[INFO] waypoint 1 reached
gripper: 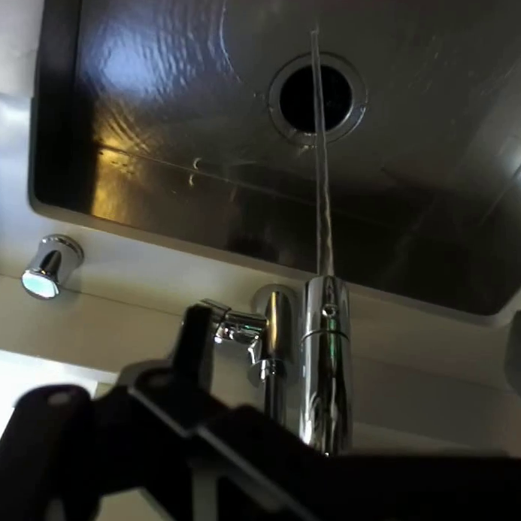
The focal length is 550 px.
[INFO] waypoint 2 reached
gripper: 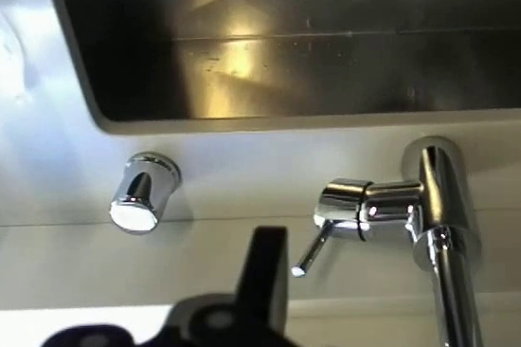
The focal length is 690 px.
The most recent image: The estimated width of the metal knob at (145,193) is 0.041 metres.
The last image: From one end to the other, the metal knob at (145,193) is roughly 0.071 metres.
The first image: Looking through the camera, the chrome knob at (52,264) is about 0.558 metres away.
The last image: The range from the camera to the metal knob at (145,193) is 0.564 metres.
